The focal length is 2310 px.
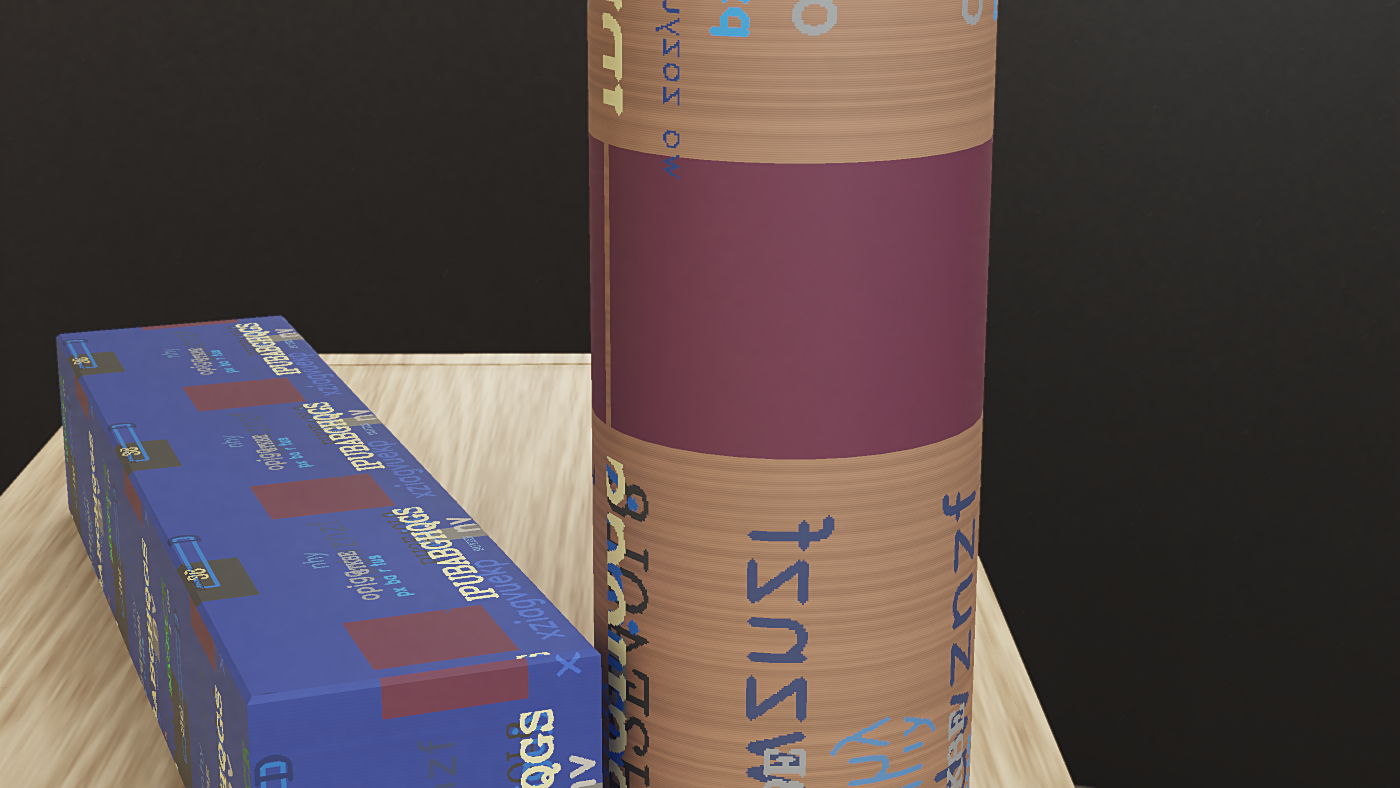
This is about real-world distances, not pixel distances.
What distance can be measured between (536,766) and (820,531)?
0.162 feet

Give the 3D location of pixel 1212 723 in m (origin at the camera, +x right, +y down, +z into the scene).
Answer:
(0.845, 0.543, 3.815)

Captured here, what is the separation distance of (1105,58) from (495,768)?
3401 millimetres

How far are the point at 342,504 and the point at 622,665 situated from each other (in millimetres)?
71

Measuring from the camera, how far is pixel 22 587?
1.422ft

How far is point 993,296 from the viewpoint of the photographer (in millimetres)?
3736

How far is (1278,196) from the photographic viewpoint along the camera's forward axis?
3568 millimetres

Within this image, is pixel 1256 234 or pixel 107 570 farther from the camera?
pixel 1256 234

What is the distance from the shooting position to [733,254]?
284 millimetres

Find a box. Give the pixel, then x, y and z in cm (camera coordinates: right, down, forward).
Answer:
[307, 577], at (-5.6, 2.6, 32.8)

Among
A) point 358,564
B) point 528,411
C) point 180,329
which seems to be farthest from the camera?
point 528,411

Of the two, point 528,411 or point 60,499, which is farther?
point 528,411

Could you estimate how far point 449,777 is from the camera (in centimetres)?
29.9

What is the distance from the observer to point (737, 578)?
0.968 feet

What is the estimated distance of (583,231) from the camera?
390.9 centimetres

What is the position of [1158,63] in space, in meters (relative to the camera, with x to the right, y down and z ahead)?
(0.707, -0.510, 3.568)

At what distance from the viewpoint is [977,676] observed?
39.3 centimetres

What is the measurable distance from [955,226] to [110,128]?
399.8 centimetres
